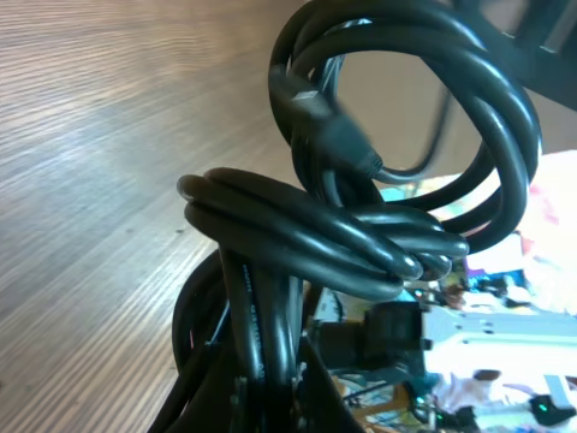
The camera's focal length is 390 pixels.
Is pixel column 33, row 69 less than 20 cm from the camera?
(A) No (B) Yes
(A)
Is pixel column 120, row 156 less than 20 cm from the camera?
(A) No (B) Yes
(A)
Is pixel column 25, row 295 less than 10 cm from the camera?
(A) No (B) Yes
(A)
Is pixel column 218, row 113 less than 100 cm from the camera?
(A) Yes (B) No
(A)
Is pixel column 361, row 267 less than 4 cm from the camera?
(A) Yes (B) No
(B)
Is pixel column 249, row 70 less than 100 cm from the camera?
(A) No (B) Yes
(B)
